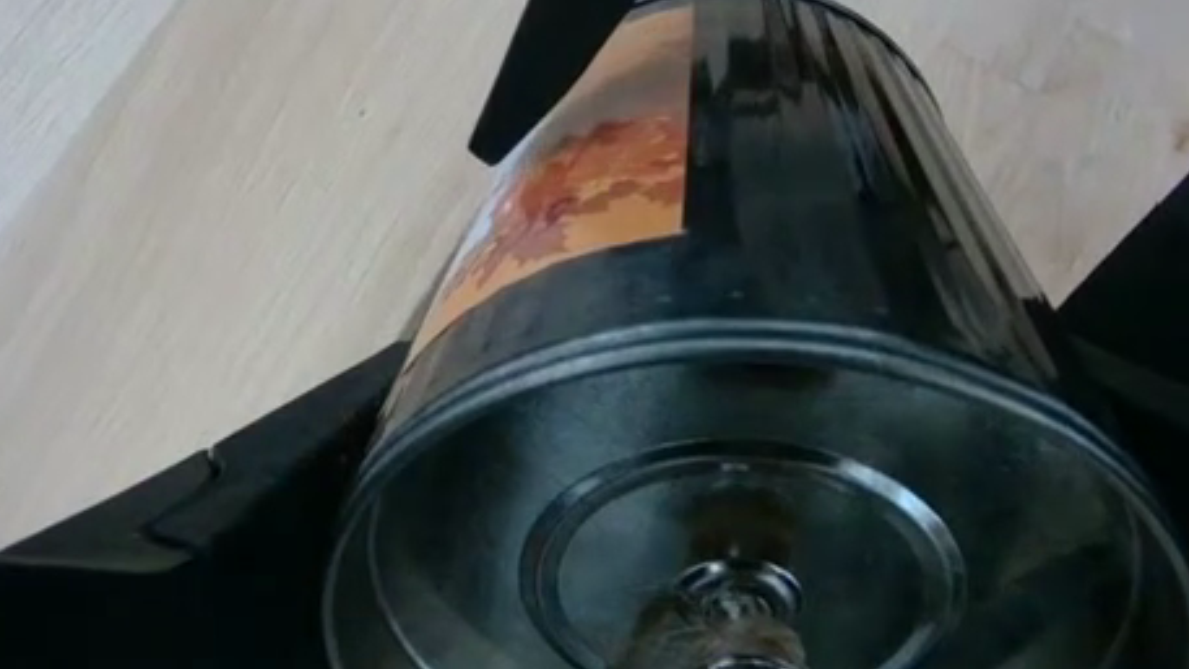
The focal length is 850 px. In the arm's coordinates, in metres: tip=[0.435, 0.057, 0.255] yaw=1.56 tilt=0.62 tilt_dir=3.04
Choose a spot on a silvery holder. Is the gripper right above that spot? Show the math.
Silvery holder: pixel (734, 396)
Going straight down, the gripper lands at: (714, 367)
Offset right in the picture ≈ -0.002 m
Offset up in the picture ≈ -0.006 m
Picture right, in the arm's axes = (cos(yaw), sin(yaw)) = (cos(1.56), sin(1.56)) = (0.011, 1.000)
Picture up, in the arm's axes = (-sin(yaw), cos(yaw)) = (-1.000, 0.011)
Move = offset right × picture right + offset up × picture up = -0.002 × (0.011, 1.000) + (-0.006) × (-1.000, 0.011) = (0.006, -0.002) m
New position = tip + move = (0.435, 0.057) + (0.006, -0.002) = (0.441, 0.055) m
Length of the move = √(0.006² + (-0.002)²) = 0.006 m
Lined up (within 0.02 m)? 0.006 < 0.02, so yes
